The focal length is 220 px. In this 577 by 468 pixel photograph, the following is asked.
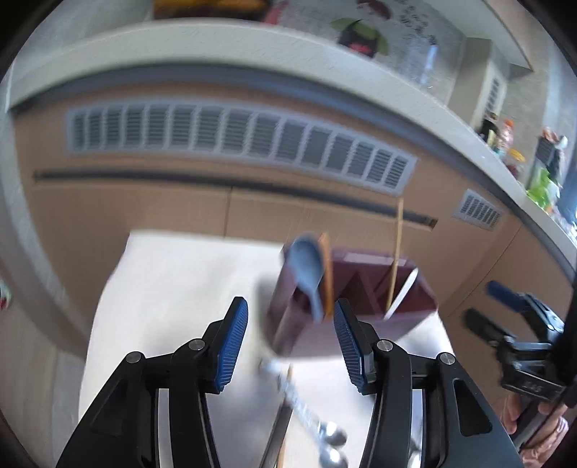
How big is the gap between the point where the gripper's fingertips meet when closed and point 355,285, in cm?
14.8

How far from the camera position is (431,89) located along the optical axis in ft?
2.212

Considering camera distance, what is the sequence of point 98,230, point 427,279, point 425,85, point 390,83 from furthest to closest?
point 425,85 > point 427,279 > point 98,230 > point 390,83

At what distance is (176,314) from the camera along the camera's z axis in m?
0.240

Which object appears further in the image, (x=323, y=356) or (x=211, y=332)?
(x=323, y=356)

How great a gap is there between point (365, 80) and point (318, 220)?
227 mm

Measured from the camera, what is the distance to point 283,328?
0.211 metres

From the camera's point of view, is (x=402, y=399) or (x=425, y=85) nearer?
(x=402, y=399)

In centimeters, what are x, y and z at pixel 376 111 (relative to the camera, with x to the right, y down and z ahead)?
(12.1, -18.4, 25.2)

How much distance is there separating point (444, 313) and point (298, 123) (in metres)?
0.928

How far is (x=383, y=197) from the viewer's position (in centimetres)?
35.1

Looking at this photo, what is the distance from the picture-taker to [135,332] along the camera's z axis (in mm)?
202

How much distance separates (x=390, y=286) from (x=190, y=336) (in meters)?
0.254

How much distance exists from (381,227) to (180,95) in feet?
1.287

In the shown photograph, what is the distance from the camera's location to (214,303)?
0.270m

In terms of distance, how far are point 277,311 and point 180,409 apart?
21.0 cm

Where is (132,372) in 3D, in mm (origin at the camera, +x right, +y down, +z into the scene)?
(-55, 46, 54)

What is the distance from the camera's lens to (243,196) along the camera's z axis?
1.025 feet

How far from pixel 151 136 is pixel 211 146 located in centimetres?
8.5

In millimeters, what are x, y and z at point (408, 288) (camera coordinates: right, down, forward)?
(157, 59, 258)

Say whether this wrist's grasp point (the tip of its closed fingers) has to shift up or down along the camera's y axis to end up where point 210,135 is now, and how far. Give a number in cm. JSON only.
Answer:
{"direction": "up", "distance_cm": 17.0}

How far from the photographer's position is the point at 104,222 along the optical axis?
0.277m

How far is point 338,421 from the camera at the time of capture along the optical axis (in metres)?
0.185

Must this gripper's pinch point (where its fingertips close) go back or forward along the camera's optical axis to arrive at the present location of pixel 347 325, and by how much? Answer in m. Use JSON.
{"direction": "back", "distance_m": 0.040}

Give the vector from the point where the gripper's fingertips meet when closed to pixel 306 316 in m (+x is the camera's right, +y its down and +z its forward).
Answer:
(0.015, 0.027, 0.051)

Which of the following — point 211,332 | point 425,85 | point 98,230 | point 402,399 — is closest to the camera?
point 402,399
